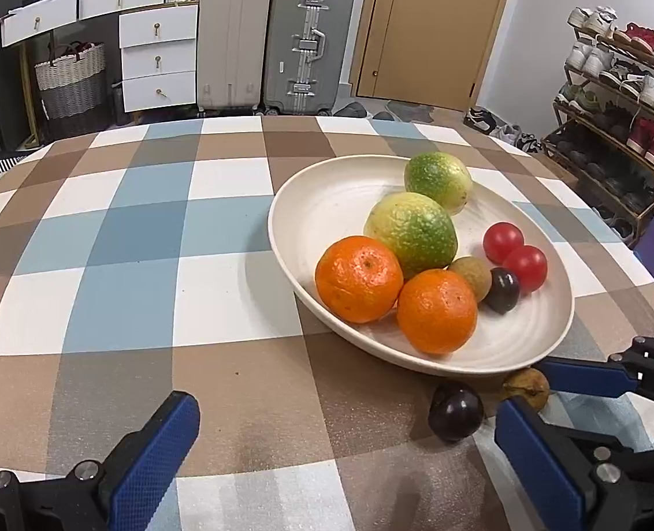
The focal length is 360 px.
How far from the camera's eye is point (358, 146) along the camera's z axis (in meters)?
0.354

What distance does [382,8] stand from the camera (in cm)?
165.9

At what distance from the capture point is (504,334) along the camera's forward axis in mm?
185

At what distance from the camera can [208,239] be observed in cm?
21.9

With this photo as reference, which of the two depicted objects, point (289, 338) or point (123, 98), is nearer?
point (289, 338)

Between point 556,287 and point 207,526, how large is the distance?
0.778 ft

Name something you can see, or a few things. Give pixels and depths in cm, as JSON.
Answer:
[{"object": "plum", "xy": [456, 413], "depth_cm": 13.0}]

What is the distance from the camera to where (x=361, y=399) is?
152mm

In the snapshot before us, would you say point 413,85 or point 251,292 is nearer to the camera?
point 251,292

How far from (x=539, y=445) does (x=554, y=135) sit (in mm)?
1854

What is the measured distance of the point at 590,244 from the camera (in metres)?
0.293

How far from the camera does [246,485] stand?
117 mm

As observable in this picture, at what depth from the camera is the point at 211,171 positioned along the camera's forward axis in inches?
11.20

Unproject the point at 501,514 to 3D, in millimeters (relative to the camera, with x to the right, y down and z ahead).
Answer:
(75, 107, 112)

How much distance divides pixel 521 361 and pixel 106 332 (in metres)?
0.213

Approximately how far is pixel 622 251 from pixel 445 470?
351 mm

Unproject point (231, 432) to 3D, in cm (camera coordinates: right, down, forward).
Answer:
(-4.1, 6.9, 13.3)
